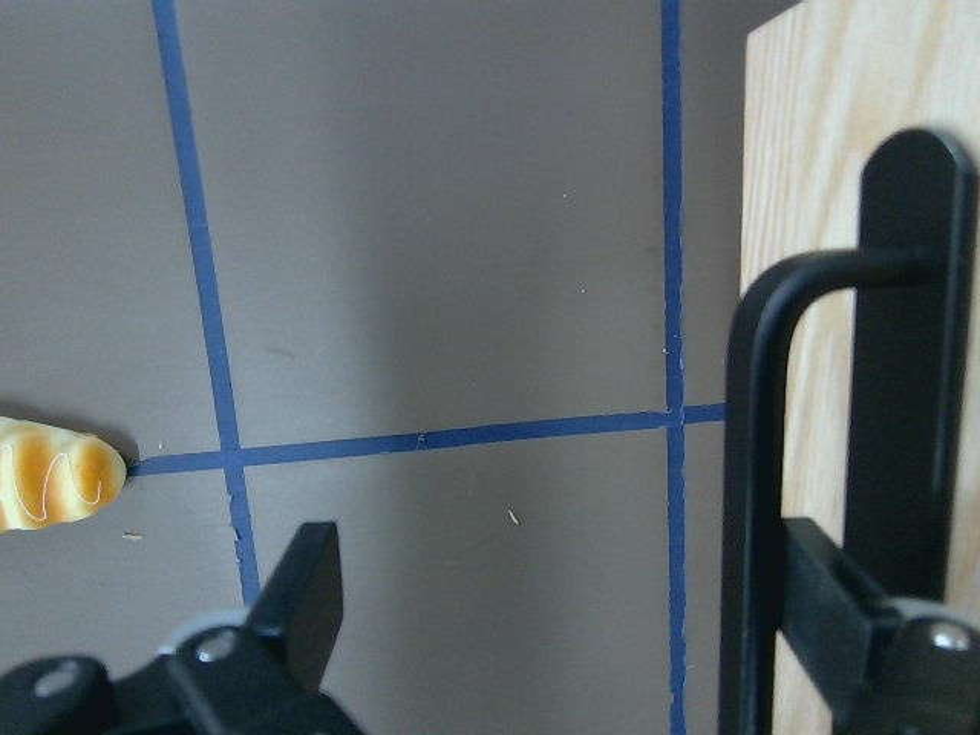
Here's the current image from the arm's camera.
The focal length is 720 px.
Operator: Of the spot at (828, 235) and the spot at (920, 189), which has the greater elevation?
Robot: the spot at (920, 189)
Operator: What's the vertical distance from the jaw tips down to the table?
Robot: 218 millimetres
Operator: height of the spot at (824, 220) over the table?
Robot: 195 millimetres
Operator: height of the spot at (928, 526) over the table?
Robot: 243 millimetres
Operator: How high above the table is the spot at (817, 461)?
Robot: 197 millimetres
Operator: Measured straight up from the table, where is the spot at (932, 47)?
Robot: 225 millimetres
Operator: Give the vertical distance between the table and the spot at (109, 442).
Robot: 0 millimetres
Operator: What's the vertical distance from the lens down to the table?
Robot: 364 millimetres
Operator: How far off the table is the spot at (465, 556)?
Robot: 0 millimetres
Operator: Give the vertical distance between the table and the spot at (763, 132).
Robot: 161 millimetres
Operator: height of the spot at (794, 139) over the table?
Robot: 178 millimetres
